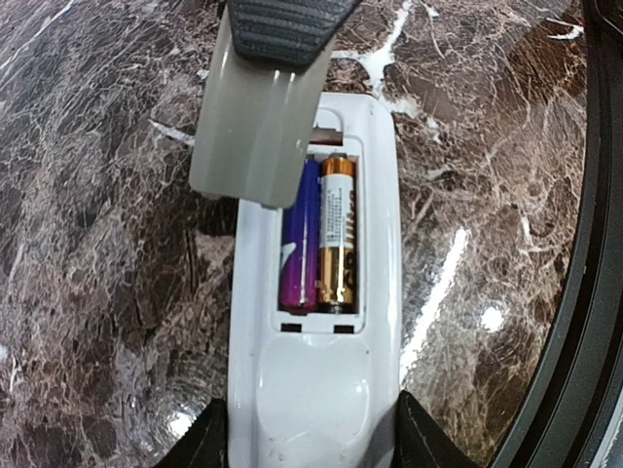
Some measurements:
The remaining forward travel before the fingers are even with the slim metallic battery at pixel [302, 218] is 2.5 centimeters.
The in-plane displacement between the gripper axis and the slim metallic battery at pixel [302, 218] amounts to 0.3 centimeters left and 5.3 centimeters up.
